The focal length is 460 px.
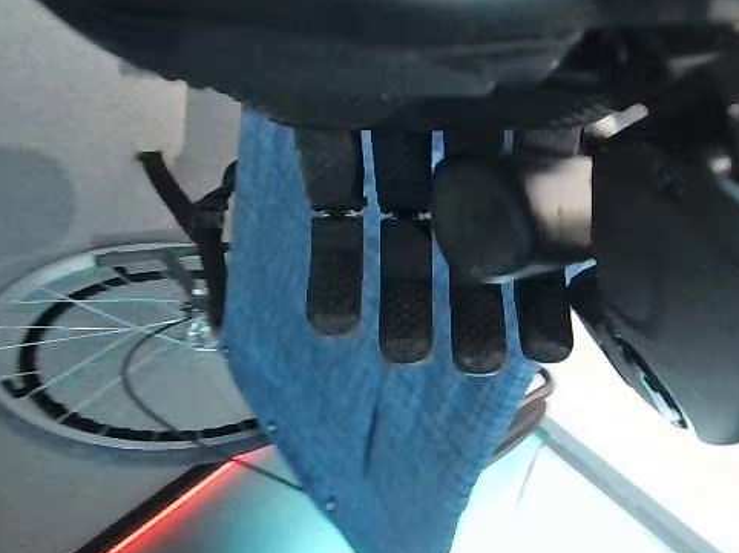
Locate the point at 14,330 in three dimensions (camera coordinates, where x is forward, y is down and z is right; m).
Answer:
(0.660, 0.069, -0.446)

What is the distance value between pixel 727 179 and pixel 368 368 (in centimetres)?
32.5

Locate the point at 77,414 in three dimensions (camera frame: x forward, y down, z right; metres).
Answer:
(0.579, 0.157, -0.327)

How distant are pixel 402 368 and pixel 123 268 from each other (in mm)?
625

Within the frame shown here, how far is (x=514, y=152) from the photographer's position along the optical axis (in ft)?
0.30

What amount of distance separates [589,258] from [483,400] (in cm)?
18.4

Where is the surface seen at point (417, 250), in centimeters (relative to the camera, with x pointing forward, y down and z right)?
(13.4, -0.8, 1.4)

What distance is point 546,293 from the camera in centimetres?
12.3

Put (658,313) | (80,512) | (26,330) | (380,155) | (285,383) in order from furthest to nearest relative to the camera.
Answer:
(80,512) → (26,330) → (285,383) → (380,155) → (658,313)

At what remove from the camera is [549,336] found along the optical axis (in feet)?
0.40

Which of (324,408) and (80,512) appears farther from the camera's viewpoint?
(80,512)

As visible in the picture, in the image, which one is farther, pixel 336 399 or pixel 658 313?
pixel 336 399

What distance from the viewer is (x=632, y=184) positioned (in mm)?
71

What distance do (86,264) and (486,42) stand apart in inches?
33.94

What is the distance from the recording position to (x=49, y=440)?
1.763 feet

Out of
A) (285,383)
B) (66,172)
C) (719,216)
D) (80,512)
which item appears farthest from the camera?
(80,512)

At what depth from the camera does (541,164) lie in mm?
92

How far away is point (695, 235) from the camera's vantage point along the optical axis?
63 mm

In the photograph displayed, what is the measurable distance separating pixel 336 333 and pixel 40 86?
74.6 cm

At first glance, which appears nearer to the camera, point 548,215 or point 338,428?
point 548,215

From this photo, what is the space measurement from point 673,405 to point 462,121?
0.07m

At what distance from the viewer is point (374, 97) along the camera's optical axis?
6.5 cm

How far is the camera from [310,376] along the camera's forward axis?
44.3 centimetres
